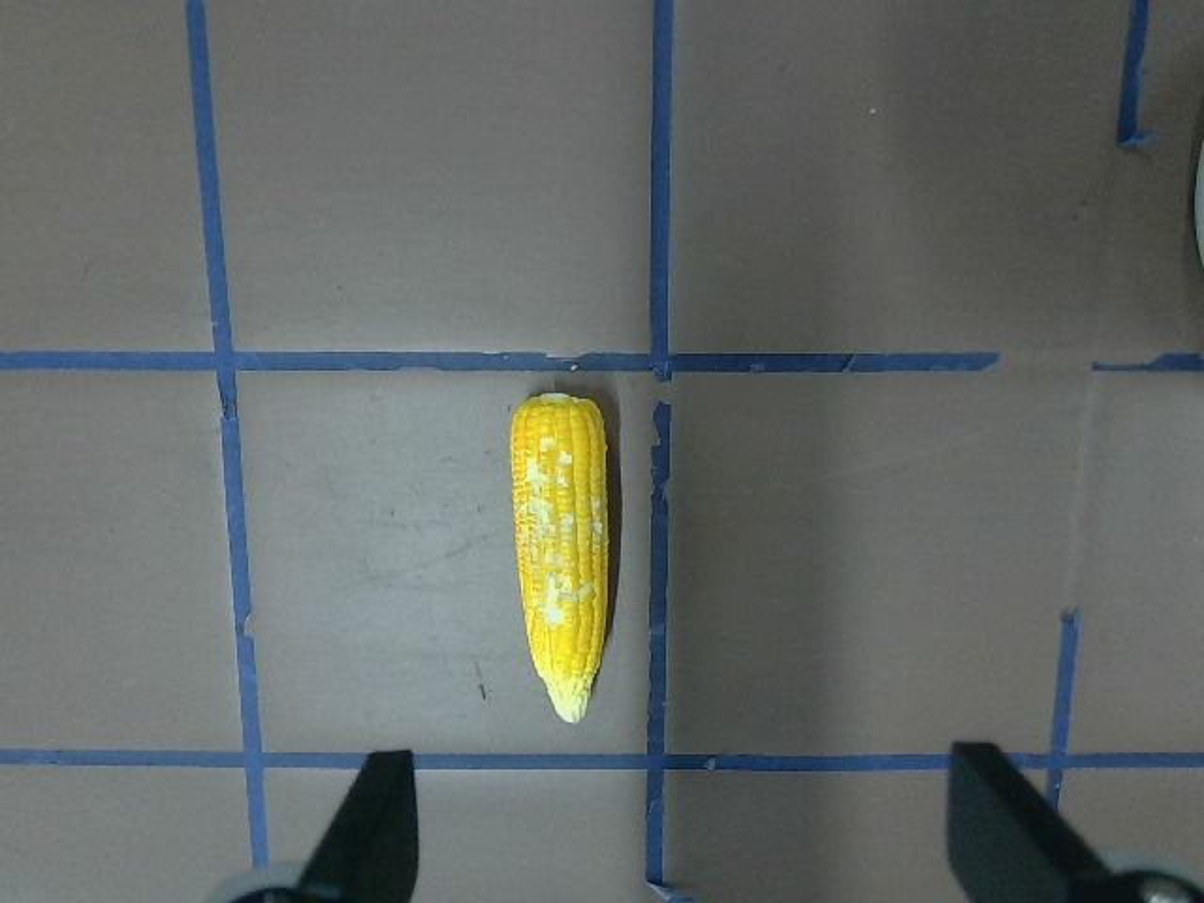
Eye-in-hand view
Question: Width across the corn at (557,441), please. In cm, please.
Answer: Close to 4.7 cm.

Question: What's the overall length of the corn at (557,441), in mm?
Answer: Maybe 185 mm.

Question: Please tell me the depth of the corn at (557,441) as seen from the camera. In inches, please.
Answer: About 17.5 in from the camera.

